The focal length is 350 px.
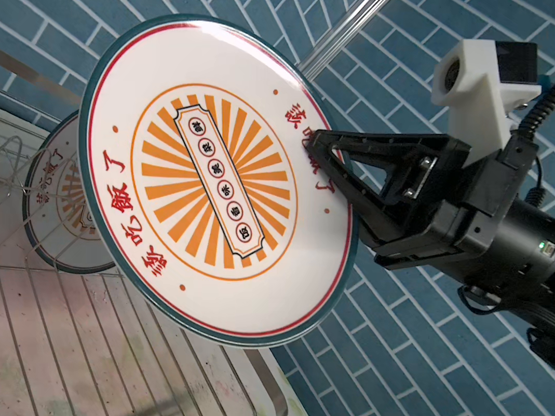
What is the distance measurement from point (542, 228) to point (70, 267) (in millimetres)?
344

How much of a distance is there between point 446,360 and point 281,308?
58.7cm

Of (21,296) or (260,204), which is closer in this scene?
(260,204)

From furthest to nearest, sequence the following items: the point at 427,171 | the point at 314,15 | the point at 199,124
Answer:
the point at 314,15
the point at 427,171
the point at 199,124

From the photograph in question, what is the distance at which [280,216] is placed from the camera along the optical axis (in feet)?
0.72

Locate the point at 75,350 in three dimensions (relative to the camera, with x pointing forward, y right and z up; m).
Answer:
(0.288, -0.192, -0.127)

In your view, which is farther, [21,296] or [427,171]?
[21,296]

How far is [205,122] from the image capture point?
203 mm

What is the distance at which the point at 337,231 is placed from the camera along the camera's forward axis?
237 millimetres

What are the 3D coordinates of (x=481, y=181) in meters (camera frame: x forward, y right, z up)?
(0.205, 0.095, 0.010)

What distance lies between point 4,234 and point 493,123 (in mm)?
398

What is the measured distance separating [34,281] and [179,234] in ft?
0.77

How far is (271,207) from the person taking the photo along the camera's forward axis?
21.8cm

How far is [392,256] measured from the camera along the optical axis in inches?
9.90

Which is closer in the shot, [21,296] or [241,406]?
[21,296]

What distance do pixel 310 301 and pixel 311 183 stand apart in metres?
0.07

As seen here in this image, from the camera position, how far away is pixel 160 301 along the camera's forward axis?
14.5 cm

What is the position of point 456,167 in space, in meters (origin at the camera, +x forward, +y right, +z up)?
(0.226, 0.093, 0.018)

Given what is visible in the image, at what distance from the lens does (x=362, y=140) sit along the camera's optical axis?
25.4 cm

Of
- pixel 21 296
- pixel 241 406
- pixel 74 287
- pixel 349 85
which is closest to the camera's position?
pixel 21 296

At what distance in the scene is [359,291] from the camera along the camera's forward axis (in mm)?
735

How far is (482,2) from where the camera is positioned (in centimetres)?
79.1

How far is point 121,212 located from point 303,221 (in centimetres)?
11.8
